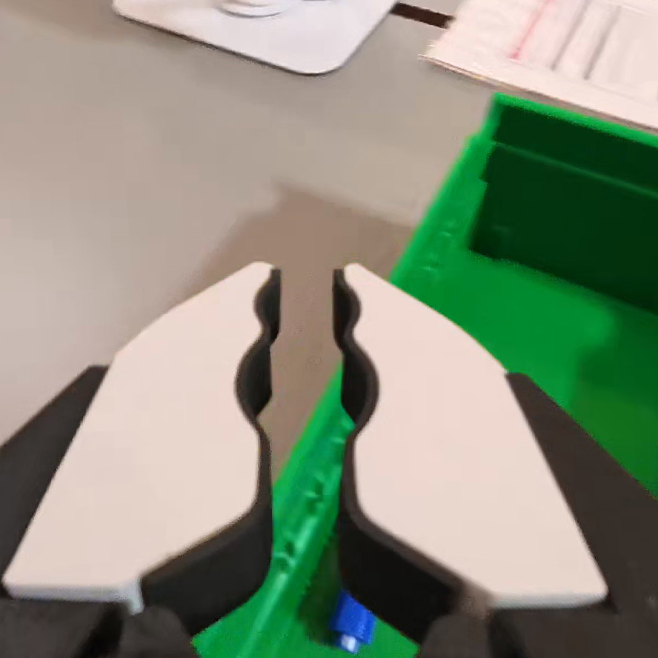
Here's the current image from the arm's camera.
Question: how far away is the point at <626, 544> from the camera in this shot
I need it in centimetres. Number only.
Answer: 7.2

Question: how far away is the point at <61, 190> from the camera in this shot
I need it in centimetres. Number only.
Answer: 40.1

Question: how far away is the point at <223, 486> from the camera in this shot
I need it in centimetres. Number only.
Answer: 7.6

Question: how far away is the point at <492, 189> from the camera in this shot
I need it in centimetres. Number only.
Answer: 34.0

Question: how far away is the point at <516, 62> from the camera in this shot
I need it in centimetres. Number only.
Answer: 47.8

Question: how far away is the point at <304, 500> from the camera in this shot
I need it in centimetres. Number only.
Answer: 21.5

